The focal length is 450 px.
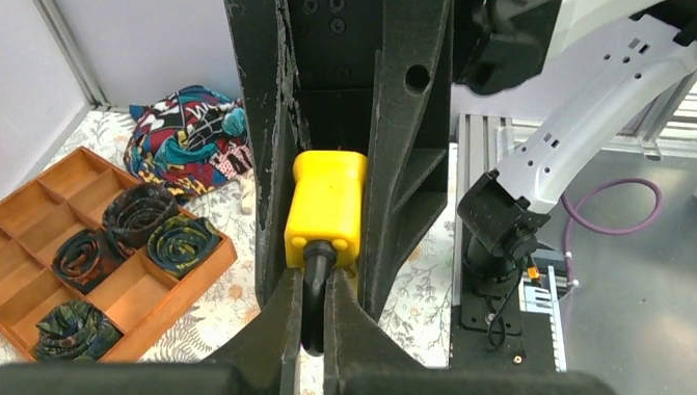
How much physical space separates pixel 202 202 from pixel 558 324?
527 millimetres

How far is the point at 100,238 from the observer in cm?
56.1

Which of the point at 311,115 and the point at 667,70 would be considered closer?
the point at 311,115

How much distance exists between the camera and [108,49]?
0.828 m

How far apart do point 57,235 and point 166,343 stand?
0.880ft

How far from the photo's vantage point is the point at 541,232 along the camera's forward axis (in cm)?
64.0

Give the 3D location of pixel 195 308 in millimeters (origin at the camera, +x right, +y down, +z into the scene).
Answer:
(-202, 146, 569)

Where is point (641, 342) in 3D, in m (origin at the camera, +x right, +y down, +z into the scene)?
(0.342, 0.170, 0.531)

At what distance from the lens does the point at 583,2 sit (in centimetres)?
29.0

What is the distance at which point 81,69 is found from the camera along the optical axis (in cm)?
85.5

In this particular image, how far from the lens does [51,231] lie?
63.5 cm

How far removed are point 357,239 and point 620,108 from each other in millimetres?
386

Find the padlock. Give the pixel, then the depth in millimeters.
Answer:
(326, 209), 140 millimeters

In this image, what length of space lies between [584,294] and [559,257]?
57 mm

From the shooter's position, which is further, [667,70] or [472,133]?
[472,133]

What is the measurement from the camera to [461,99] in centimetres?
79.8

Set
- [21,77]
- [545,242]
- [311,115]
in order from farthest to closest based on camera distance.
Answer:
[21,77]
[545,242]
[311,115]

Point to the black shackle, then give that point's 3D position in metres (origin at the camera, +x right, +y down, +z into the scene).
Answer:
(316, 278), at (-0.010, 0.023, 0.128)

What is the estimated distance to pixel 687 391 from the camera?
1.620 ft
